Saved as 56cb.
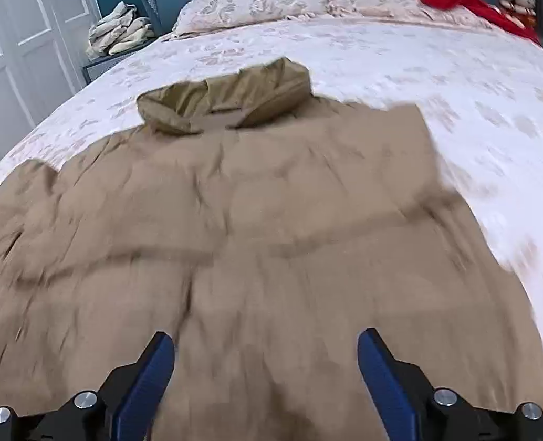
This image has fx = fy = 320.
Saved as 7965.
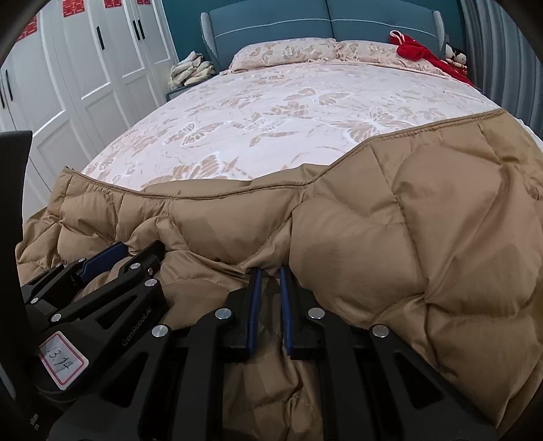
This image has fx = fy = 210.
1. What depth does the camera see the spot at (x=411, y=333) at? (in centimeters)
around 6.2 centimeters
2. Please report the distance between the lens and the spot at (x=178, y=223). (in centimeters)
around 13.6 centimeters
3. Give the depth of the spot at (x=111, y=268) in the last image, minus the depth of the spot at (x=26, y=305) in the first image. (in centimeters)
-5.6 centimeters
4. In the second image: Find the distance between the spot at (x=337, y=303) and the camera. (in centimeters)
around 8.8 centimeters
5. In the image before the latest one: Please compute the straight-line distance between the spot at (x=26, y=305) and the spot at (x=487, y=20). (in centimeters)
around 158.6 centimeters
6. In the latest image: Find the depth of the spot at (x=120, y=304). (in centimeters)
around 7.1 centimeters
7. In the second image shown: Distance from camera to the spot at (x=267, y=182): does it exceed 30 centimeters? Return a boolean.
false
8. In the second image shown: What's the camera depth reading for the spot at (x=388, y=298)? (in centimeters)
around 7.3 centimeters
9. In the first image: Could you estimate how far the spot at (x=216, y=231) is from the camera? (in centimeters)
around 22.2 centimeters
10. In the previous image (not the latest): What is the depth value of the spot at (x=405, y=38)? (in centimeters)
around 73.4 centimeters
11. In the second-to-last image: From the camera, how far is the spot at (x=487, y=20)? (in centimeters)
around 91.7 centimeters
